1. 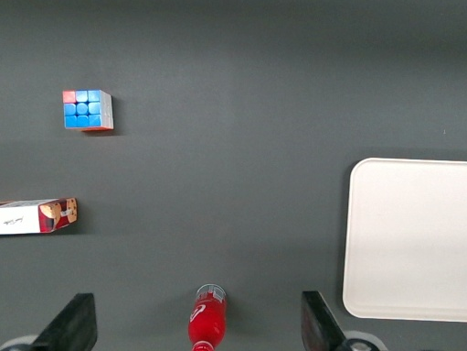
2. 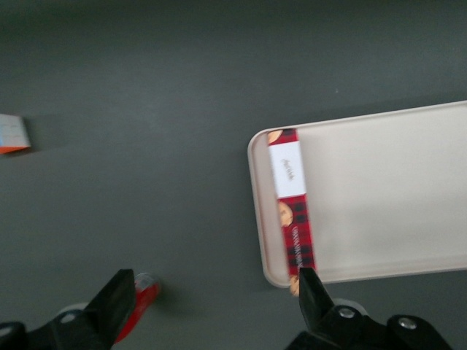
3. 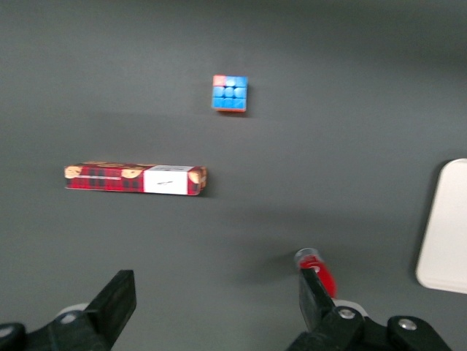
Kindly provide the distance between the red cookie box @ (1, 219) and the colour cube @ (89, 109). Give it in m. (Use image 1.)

~0.201 meters

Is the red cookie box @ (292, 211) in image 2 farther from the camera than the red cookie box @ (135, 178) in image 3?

No

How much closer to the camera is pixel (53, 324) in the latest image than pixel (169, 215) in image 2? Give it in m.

0.384 meters

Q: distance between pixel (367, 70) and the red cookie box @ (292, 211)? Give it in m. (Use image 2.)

~0.259 meters

